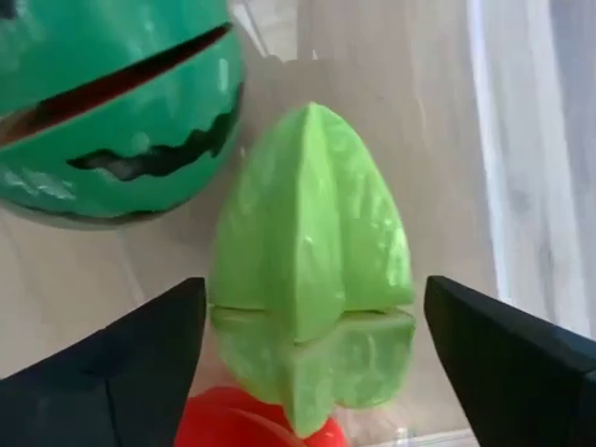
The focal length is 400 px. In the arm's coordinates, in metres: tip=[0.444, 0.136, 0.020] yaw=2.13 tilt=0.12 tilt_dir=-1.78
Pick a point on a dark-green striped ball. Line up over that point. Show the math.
Dark-green striped ball: pixel (63, 112)
Going straight down, the gripper lands at: (320, 294)
Error right in the picture ~ -0.042 m
Error up in the picture ~ 0.048 m
Picture right, in the arm's axes = (cos(yaw), sin(yaw)) = (cos(2.13), sin(2.13)) = (-0.531, 0.848)
Picture up, in the arm's axes = (-sin(yaw), cos(yaw)) = (-0.848, -0.531)
Move = error right * picture right + error up * picture up = -0.042 * (-0.531, 0.848) + 0.048 * (-0.848, -0.531) = (-0.018, -0.061) m
Goal = tip + move = (0.444, 0.136) + (-0.018, -0.061) = (0.426, 0.075) m
Length of the move = sqrt((-0.018)**2 + (-0.061)**2) = 0.064 m
Lined up before the move (within 0.02 m)? 0.064 >= 0.02, so no
